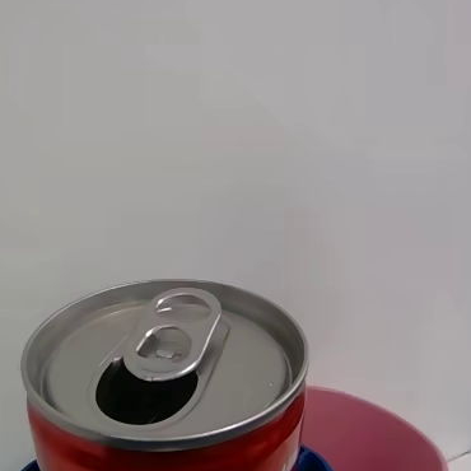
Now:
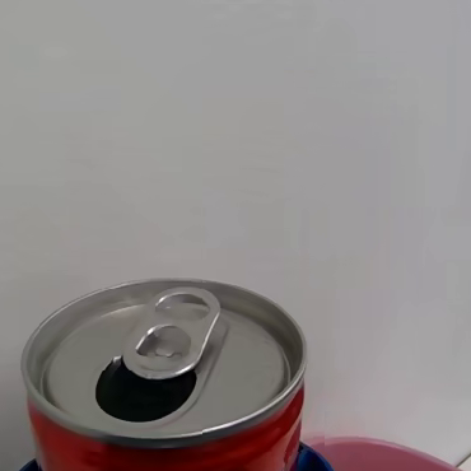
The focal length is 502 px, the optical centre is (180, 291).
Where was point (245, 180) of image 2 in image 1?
[243, 200]
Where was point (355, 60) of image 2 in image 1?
[304, 146]
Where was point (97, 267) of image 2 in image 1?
[170, 231]
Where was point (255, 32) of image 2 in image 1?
[250, 130]
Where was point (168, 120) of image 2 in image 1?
[208, 166]
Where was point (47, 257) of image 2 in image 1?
[151, 221]
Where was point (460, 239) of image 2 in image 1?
[391, 263]
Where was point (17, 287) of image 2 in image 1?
[137, 232]
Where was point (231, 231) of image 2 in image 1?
[235, 226]
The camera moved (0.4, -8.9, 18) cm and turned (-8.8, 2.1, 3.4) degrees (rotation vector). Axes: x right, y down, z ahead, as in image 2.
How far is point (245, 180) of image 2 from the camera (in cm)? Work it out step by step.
Same point in image 1: (243, 200)
Lens distortion: small
Corrected for the turn = (243, 200) rotated by (8.8, -2.1, -3.4) degrees = (219, 115)
Parallax in y = 115 - 180 = -65 px
Pixels from centre = 115 - 291 = -176 px
Depth = (focal length * move down - pixels from centre * move ahead) / parallax = (502 * (-8.9) - (-176) * 18) / (-65) = (-4467.8 - (-3168)) / (-65) = -1299.8 / (-65) = 20.0 cm
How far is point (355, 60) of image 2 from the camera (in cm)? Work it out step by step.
Same point in image 1: (304, 146)
Lens distortion: small
Corrected for the turn = (304, 146) rotated by (8.8, -2.1, -3.4) degrees = (280, 52)
Parallax in x = 280 - 355 = -75 px
Pixels from centre = 280 - 180 = 100 px
Depth = (focal length * move right - pixels from centre * move ahead) / parallax = (502 * 0.4 - 100 * 18) / (-75) = (200.8 - 1800) / (-75) = -1599.2 / (-75) = 21.3 cm
